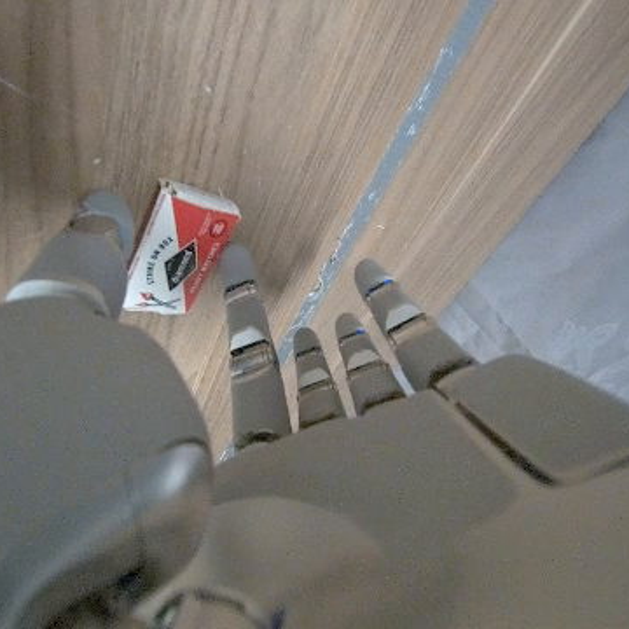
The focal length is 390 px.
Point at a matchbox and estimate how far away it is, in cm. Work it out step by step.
Location: (180, 248)
Endpoints: (158, 313), (202, 191)
Apparent span = sqrt((202 - 158)^2 + (313 - 191)^2) = 130 px
Real span ≈ 5.5 cm
Depth = focal length * real span / apparent span = 390 * 5.5 / 130 = 16.5 cm
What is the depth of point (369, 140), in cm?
19.9
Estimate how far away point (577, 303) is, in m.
0.37
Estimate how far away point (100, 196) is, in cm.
13.5
